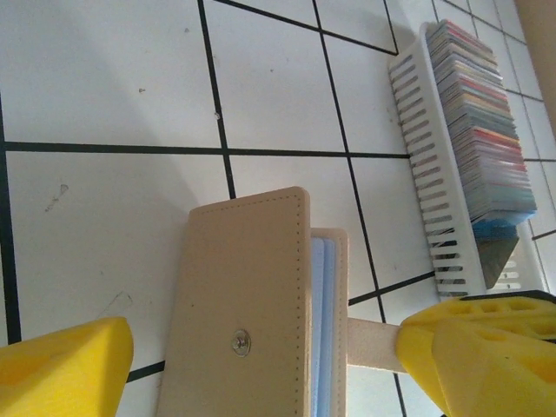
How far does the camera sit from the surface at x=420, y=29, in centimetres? ~27.0 cm
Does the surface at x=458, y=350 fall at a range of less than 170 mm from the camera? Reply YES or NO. YES
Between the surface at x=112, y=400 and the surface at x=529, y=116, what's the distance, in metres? ~0.610 m
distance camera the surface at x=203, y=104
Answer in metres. ~0.189 m
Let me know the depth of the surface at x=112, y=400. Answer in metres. ~0.081 m
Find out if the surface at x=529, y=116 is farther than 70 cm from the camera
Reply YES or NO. NO
